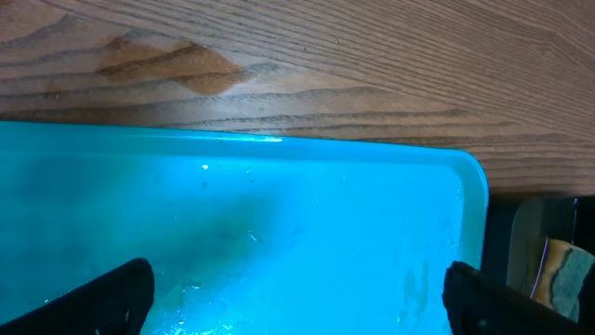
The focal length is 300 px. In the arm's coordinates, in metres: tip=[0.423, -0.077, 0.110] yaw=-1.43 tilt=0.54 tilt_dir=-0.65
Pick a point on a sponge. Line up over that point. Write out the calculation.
Sponge: pixel (567, 280)
Going straight down, the gripper lands at: (229, 204)
Offset right in the image ~ 0.354 m
Offset up in the image ~ -0.104 m
Image right, in the arm's axes = (cos(yaw), sin(yaw)) = (cos(-1.43), sin(-1.43)) = (0.140, -0.990)
Image up, in the arm's axes = (-sin(yaw), cos(yaw)) = (0.990, 0.140)
Move = offset right * image right + offset up * image up = 0.354 * (0.140, -0.990) + (-0.104) * (0.990, 0.140) = (-0.053, -0.365) m
Target = tip + move = (0.423, -0.077) + (-0.053, -0.365) = (0.370, -0.442) m
Distance to move = sqrt((-0.053)**2 + (-0.365)**2) = 0.369 m
Lined up to begin with (within 0.02 m)? 0.369 >= 0.02, so no
